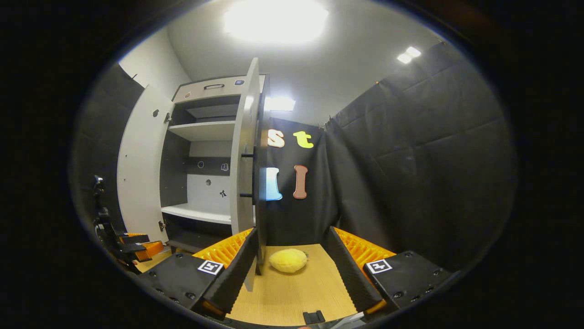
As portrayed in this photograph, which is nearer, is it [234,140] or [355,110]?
[234,140]

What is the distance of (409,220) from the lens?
22.99 inches

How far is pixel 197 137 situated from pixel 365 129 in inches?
45.42

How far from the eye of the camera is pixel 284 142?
4.026 ft

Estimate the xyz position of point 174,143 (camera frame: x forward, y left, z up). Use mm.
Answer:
(647, 712, 168)

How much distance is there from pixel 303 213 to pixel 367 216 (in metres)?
0.517

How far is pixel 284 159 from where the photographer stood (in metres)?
1.181

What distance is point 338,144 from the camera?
1.306m

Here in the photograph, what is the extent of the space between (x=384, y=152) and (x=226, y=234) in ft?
3.696

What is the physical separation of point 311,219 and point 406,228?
77.3 centimetres

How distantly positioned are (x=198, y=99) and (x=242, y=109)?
50.2 cm

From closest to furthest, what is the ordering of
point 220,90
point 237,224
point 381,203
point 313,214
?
point 237,224
point 220,90
point 381,203
point 313,214

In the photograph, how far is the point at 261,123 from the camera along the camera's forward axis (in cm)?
51.9

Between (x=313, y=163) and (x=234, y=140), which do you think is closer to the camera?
(x=234, y=140)

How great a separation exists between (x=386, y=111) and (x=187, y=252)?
148.0 centimetres

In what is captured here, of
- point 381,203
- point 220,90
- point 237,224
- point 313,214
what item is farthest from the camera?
point 313,214

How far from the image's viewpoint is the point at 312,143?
1359mm

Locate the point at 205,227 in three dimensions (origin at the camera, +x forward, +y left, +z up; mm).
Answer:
(710, 541, -417)

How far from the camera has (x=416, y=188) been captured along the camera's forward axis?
1.874ft

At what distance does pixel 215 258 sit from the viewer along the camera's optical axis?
3.13 inches

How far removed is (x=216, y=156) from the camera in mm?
798

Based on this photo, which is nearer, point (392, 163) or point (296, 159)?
point (392, 163)

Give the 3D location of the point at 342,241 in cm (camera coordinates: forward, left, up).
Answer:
(11.8, -4.8, -8.0)
